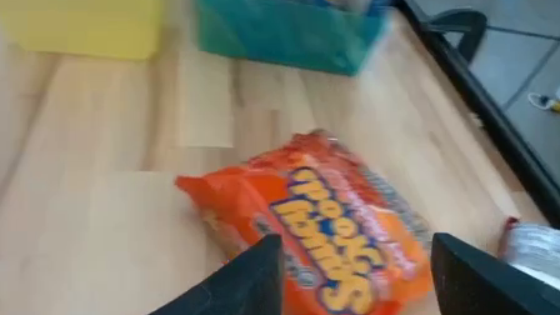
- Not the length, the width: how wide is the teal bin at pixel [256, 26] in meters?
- Side to side, the width of the teal bin at pixel [256, 26] is about 0.062 m.
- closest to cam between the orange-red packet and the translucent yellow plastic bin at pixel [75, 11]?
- Of the orange-red packet and the translucent yellow plastic bin at pixel [75, 11], nearest the camera position is the orange-red packet.
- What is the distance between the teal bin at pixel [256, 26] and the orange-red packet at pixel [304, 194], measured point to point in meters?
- The real-world distance between the teal bin at pixel [256, 26] and the orange-red packet at pixel [304, 194] is approximately 0.207 m.
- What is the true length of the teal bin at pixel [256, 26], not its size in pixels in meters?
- The object referred to as the teal bin at pixel [256, 26] is roughly 0.164 m long.
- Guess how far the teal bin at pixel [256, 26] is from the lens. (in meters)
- The camera sees the teal bin at pixel [256, 26] at a depth of 0.370 m.
